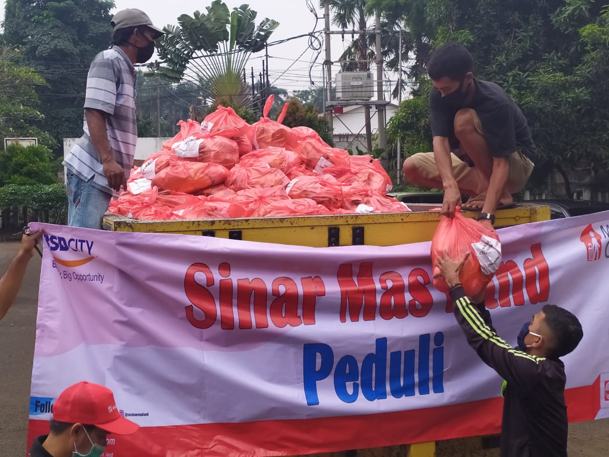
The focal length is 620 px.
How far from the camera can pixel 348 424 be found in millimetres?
3043

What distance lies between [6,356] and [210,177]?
3.80 m

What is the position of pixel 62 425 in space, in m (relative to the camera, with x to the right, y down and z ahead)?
(-0.74, 0.60, 1.88)

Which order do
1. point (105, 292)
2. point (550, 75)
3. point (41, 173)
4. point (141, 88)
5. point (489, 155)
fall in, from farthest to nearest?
point (141, 88)
point (41, 173)
point (550, 75)
point (489, 155)
point (105, 292)

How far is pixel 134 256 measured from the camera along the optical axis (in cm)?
289

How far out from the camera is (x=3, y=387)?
563 centimetres

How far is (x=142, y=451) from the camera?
2809 mm

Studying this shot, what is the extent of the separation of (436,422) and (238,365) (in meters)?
1.08

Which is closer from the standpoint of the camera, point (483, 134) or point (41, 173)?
point (483, 134)

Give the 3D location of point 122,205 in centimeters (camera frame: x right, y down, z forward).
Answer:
(-118, -15, 402)

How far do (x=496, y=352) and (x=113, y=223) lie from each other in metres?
1.84

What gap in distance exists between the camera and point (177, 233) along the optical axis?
2.95 meters

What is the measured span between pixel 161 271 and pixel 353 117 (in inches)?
2132

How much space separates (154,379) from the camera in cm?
286

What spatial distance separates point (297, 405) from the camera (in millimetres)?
2979

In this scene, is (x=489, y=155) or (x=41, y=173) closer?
(x=489, y=155)

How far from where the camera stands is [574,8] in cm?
1002

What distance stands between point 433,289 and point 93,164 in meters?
1.92

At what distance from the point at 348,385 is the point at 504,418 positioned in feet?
2.52

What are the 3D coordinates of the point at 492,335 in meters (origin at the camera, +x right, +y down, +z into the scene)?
(0.77, 0.44, 2.56)

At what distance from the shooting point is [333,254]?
10.00 feet

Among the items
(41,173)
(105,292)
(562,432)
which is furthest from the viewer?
(41,173)

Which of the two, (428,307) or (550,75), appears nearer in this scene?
(428,307)
